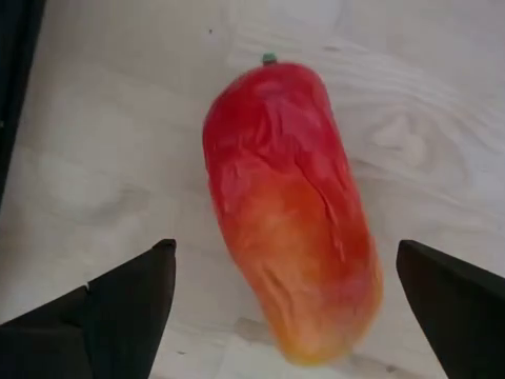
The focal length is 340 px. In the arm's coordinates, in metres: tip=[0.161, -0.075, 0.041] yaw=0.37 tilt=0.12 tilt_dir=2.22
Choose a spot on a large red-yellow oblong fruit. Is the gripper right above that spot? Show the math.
Large red-yellow oblong fruit: at (283, 187)
Spot straight below the gripper: (284, 240)
Error right in the picture: about 0.000 m
Error up in the picture: about 0.018 m
Picture right, in the arm's axes = (cos(yaw), sin(yaw)) = (cos(0.37), sin(0.37)) = (0.932, 0.362)
Picture up, in the arm's axes = (-sin(yaw), cos(yaw)) = (-0.362, 0.932)
Move = error right * picture right + error up * picture up = 0.000 * (0.932, 0.362) + 0.018 * (-0.362, 0.932) = (-0.007, 0.017) m
Target = tip + move = (0.161, -0.075) + (-0.007, 0.017) = (0.154, -0.058) m
Distance to move = sqrt((-0.007)^2 + 0.017^2) = 0.018 m
Lined up (within 0.02 m)? 0.018 < 0.02, so yes
